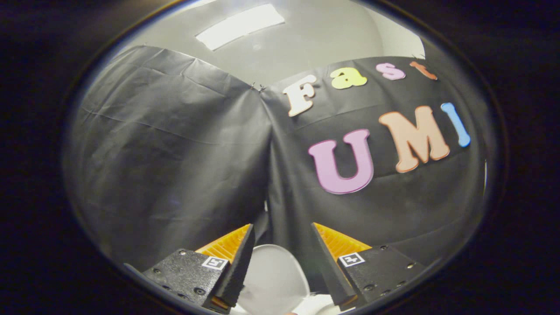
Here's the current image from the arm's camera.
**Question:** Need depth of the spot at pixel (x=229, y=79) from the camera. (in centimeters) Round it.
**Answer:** It's 89 centimeters away.

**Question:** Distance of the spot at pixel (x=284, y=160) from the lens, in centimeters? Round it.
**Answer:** Around 80 centimeters.

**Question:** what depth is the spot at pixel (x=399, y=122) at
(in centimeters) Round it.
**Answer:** About 50 centimeters.

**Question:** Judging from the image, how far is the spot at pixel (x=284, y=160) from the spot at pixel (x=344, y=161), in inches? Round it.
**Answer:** roughly 13 inches

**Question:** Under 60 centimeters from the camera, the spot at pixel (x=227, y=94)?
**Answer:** no

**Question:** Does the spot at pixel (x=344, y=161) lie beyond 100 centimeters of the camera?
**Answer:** no

